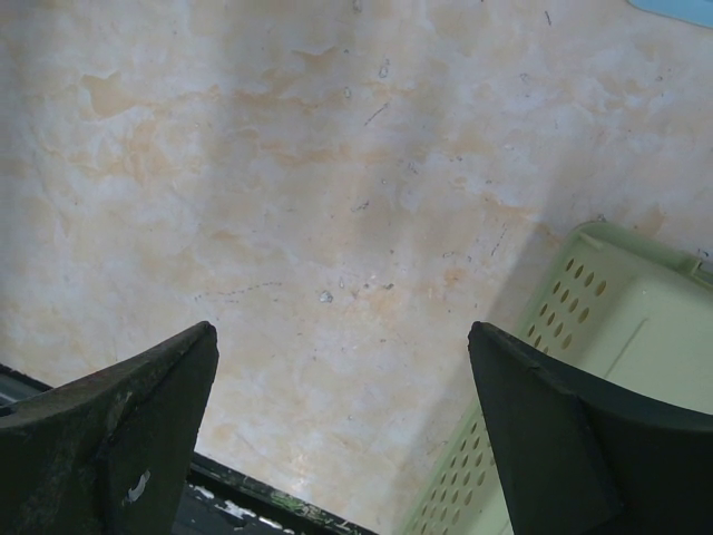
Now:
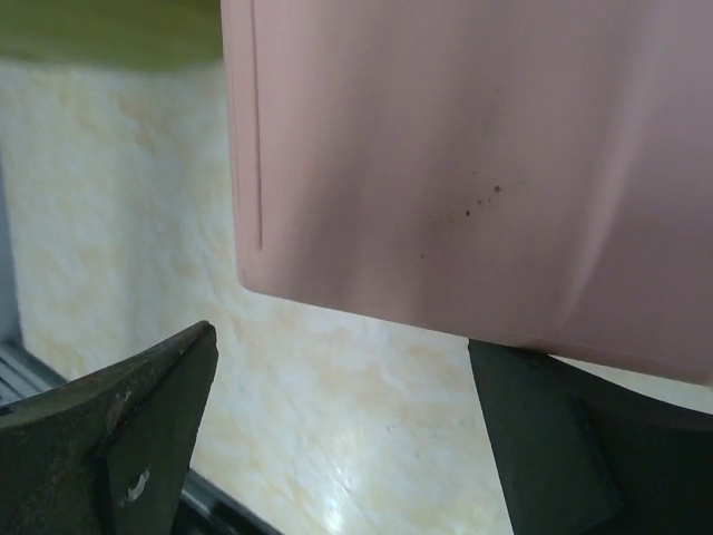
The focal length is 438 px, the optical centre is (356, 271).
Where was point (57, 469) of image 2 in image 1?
on the gripper
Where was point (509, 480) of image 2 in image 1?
on the gripper
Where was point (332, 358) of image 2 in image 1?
[152, 245]
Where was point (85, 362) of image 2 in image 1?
out of view
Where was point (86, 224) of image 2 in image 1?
out of view
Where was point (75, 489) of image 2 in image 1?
on the gripper
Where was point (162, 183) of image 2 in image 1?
out of view
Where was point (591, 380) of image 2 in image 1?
on the gripper
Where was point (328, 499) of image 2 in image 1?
hidden
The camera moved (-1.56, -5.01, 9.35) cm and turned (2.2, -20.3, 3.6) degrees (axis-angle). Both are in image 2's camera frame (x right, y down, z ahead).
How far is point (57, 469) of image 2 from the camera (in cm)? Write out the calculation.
Match in image 1: it moves with the camera, so can't triangulate
Depth ≈ 6.7 cm
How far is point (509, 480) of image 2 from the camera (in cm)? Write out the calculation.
Match in image 1: it moves with the camera, so can't triangulate
Depth ≈ 11.4 cm
